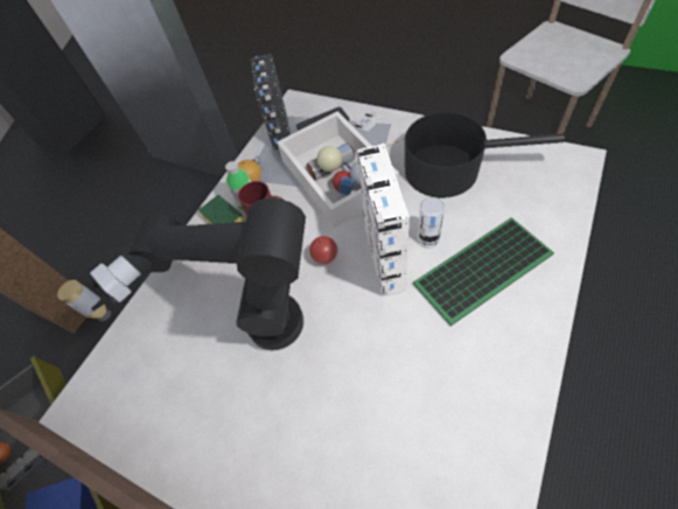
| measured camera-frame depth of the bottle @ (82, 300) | 914 millimetres. |
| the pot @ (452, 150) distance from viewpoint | 1203 millimetres. |
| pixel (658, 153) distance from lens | 2258 millimetres. |
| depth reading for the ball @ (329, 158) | 1102 millimetres. |
